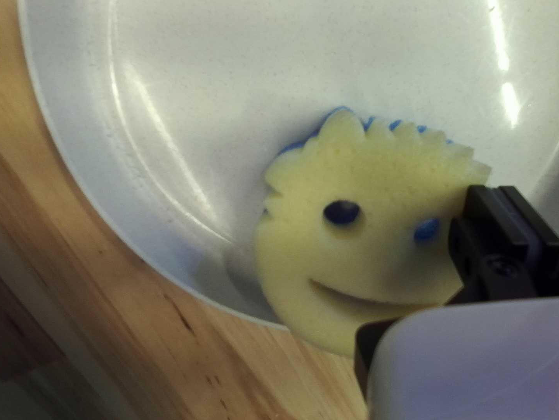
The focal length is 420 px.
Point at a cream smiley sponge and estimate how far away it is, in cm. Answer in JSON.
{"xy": [365, 200], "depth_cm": 15.7}
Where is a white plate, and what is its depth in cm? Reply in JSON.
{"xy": [183, 85], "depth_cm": 17.1}
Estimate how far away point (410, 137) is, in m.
0.149
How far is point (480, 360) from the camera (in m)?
0.069
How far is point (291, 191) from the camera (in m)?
0.157
